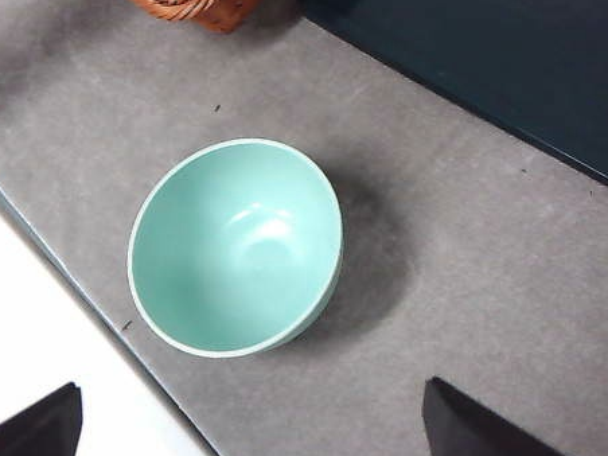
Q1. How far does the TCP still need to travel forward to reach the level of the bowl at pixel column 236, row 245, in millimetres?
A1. 243 millimetres

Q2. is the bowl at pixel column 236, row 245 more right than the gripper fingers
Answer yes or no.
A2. no

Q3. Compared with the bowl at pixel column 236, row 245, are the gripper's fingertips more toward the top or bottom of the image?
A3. bottom

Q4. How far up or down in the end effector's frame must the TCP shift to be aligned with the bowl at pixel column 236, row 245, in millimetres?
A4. down: 57 millimetres

